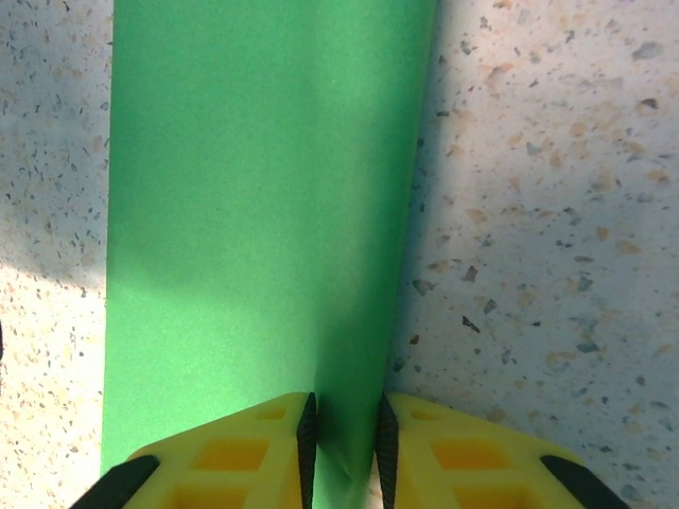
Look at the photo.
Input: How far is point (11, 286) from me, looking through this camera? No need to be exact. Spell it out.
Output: Six inches.
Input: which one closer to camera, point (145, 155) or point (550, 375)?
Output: Point (550, 375).
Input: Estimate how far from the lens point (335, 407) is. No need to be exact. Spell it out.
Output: Four inches.
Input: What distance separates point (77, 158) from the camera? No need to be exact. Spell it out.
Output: Five inches.
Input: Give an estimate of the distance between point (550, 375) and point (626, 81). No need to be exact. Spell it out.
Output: Two inches.
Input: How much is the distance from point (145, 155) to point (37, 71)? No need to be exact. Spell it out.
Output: Two inches.
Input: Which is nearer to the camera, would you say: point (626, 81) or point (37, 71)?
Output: Point (626, 81).
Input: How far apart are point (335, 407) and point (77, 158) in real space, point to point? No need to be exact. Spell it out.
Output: Four inches.
